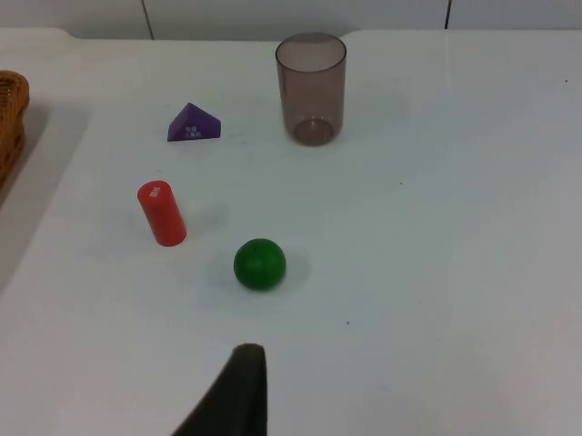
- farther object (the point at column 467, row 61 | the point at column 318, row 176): point at column 467, row 61
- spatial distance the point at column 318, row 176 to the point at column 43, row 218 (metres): 0.272
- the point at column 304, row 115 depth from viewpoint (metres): 0.557
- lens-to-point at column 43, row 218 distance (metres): 0.543
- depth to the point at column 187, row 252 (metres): 0.502
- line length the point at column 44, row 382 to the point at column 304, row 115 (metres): 0.335
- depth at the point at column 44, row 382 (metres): 0.423
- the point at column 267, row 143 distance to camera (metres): 0.600
